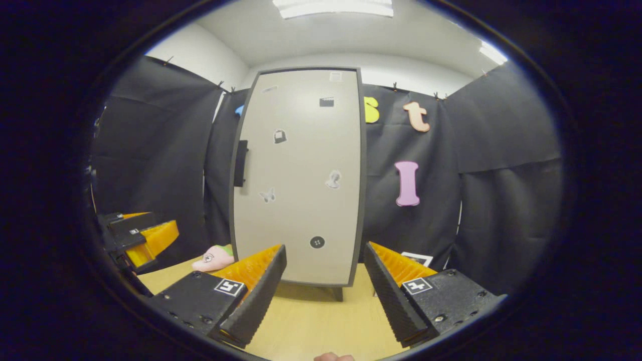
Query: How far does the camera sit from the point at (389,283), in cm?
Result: Roughly 7.5 cm.
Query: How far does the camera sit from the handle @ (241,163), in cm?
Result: Roughly 39.6 cm.
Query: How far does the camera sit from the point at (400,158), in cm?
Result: Roughly 94.8 cm.
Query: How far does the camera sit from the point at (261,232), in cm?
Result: Roughly 41.9 cm.
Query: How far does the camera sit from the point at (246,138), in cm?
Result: Roughly 43.2 cm.
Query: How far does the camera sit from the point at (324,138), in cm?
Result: Roughly 41.1 cm.
